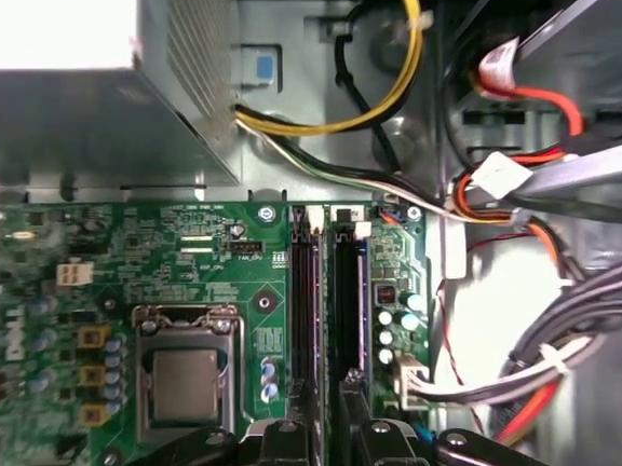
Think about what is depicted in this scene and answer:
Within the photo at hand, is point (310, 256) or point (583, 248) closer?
point (583, 248)

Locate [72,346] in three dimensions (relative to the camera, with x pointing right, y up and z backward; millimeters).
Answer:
(-116, -55, -204)

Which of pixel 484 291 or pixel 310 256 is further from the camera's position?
pixel 484 291

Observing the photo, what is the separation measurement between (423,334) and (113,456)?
0.161m

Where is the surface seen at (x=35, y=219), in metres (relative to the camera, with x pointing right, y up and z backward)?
(-0.135, 0.007, -0.204)

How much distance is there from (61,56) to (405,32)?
198 mm

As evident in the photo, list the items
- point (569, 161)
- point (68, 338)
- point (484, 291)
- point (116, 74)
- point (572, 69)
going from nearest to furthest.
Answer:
point (116, 74)
point (569, 161)
point (572, 69)
point (68, 338)
point (484, 291)

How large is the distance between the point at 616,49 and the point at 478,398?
0.137m

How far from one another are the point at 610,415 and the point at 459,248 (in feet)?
0.419

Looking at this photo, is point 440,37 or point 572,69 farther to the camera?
point 440,37

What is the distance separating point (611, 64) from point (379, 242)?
11.7 cm

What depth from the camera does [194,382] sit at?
0.660 feet

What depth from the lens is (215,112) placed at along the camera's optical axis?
14.4cm

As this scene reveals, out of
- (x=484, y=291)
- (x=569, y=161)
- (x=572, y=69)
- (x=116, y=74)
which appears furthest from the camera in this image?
(x=484, y=291)

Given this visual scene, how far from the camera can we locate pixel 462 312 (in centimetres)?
22.9

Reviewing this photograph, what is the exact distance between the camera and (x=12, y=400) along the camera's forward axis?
0.202 meters

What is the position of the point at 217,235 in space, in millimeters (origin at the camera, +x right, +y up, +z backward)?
(-46, -1, -209)

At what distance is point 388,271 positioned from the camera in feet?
0.696

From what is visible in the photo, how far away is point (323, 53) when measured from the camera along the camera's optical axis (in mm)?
225

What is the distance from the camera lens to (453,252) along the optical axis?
0.220 metres

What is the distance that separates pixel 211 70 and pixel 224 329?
0.396 feet

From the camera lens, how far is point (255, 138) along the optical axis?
0.220 meters

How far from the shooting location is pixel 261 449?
0.094 meters
